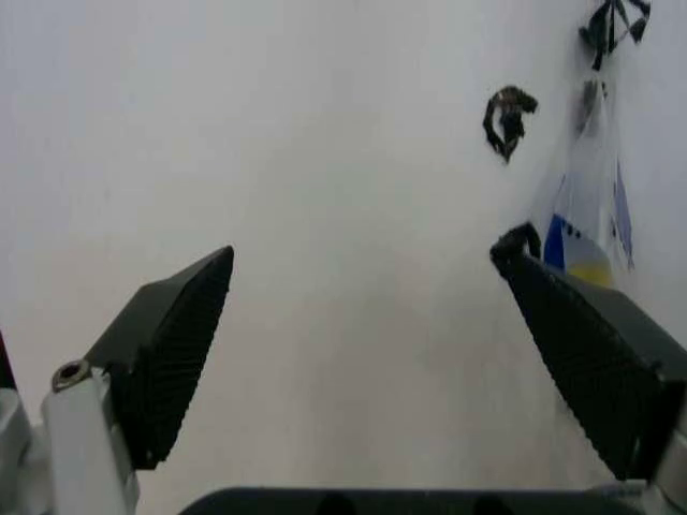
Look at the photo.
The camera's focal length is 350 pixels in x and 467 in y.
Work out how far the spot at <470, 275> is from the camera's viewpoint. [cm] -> Around 46.8 cm.
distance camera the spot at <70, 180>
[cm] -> That's 43.3 cm.
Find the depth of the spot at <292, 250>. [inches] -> The depth is 18.0 in.
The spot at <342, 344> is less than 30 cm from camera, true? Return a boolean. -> false
